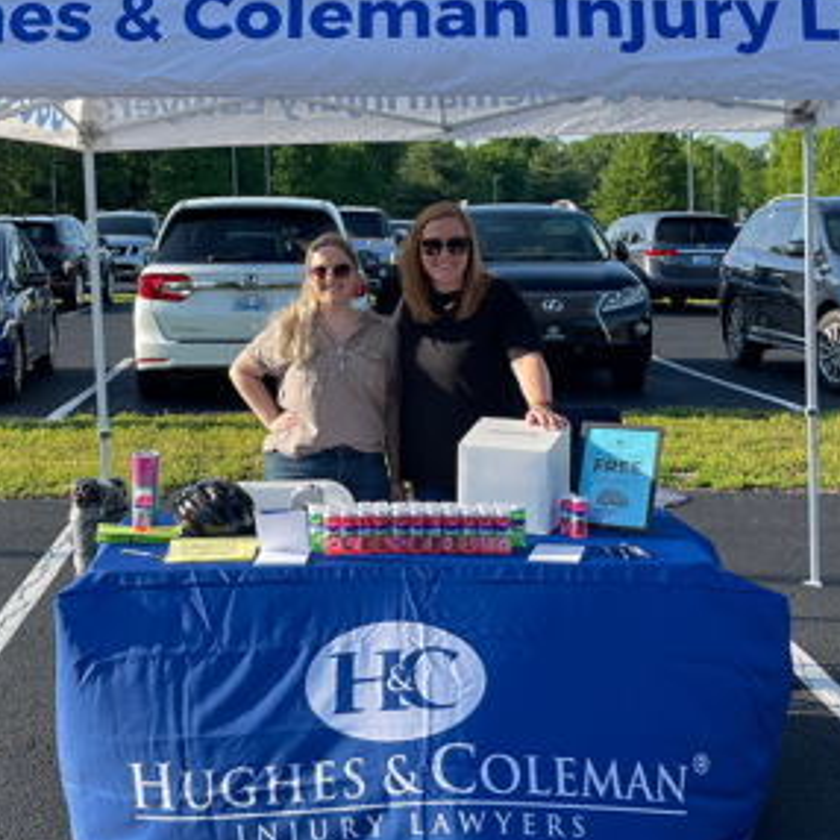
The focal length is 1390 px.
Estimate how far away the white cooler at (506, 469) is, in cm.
368.4
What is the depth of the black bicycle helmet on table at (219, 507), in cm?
368.8
